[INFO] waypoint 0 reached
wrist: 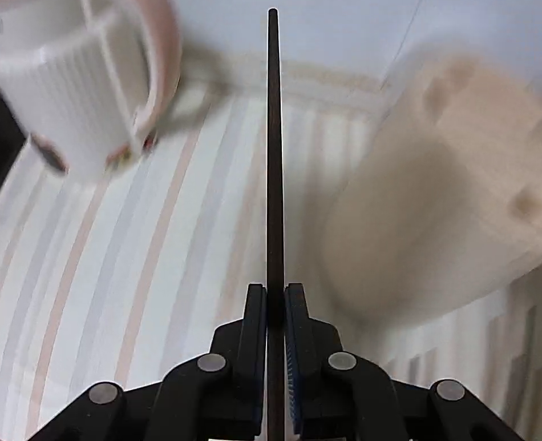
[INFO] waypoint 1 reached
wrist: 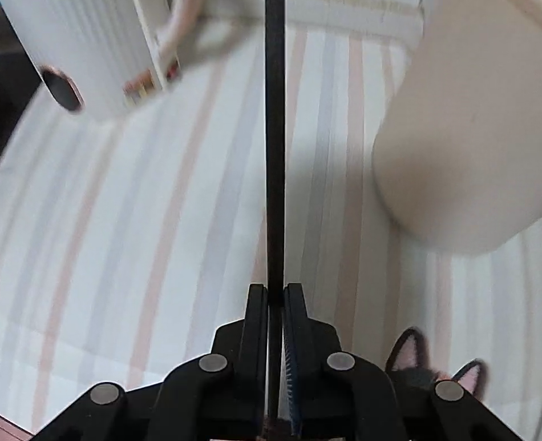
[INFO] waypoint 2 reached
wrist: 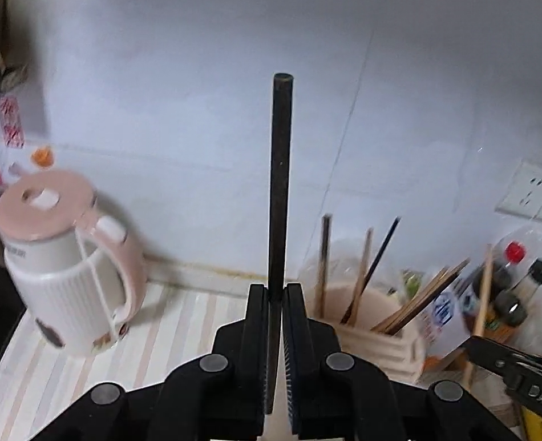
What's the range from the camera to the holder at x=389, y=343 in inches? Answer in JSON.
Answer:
{"estimate_in": 12.1}
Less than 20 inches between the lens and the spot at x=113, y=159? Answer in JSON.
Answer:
{"estimate": true}
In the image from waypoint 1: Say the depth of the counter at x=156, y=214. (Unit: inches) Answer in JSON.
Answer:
{"estimate_in": 11.0}
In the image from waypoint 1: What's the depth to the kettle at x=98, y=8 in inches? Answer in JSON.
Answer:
{"estimate_in": 8.6}
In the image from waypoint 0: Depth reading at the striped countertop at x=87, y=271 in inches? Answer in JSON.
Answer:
{"estimate_in": 12.5}
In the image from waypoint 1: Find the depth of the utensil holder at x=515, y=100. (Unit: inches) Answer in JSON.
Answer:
{"estimate_in": 5.1}
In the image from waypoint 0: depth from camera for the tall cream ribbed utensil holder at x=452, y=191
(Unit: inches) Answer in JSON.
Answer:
{"estimate_in": 6.6}
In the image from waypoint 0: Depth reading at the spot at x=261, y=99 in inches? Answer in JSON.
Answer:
{"estimate_in": 17.3}
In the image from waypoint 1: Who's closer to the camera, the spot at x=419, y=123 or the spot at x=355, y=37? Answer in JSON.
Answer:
{"estimate": "spot at x=419, y=123"}
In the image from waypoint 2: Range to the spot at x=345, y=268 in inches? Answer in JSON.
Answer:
{"estimate_in": 19.7}
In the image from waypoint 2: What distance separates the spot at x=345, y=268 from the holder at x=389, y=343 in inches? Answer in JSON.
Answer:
{"estimate_in": 7.8}
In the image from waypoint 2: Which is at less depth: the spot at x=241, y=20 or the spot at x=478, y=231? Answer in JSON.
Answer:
{"estimate": "spot at x=241, y=20"}
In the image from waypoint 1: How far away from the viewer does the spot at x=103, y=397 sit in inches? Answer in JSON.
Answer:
{"estimate_in": 2.4}
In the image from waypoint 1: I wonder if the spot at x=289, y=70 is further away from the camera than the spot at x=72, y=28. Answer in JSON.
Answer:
{"estimate": true}
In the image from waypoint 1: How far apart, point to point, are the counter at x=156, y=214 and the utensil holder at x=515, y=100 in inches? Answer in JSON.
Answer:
{"estimate_in": 10.5}
